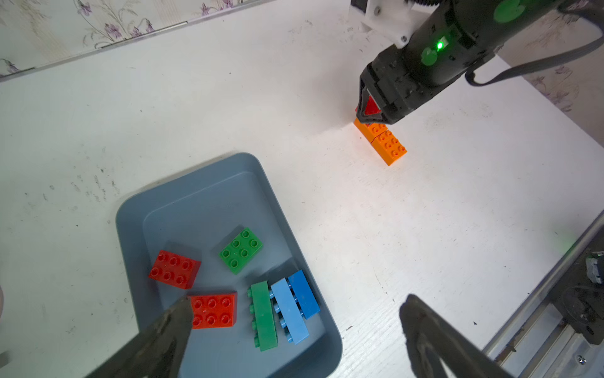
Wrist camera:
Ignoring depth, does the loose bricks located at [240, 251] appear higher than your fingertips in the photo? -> Yes.
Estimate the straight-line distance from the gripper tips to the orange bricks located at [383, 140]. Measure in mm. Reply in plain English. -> The orange bricks located at [383, 140] lies roughly 318 mm from the fingertips.
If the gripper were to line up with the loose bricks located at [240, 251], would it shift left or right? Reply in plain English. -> With the gripper as reference, the loose bricks located at [240, 251] sits to the left.
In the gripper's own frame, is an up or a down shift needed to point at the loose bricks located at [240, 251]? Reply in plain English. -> For pointing at the loose bricks located at [240, 251], the required vertical shift in the gripper frame is down.
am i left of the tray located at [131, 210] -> No.
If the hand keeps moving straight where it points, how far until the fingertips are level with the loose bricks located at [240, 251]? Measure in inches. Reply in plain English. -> Along the tool axis, the loose bricks located at [240, 251] sits beyond the tool tip by 5.6 in.
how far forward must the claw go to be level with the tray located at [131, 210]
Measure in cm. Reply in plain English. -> Along the gripper's pointing direction, the tray located at [131, 210] lies ahead of the fingertips by 16.7 cm.
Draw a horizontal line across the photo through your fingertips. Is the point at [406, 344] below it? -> Yes.
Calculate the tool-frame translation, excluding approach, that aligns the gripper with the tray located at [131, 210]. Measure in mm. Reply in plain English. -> The alignment correction needed for the tray located at [131, 210] in the tool frame is 215 mm left and 61 mm down.
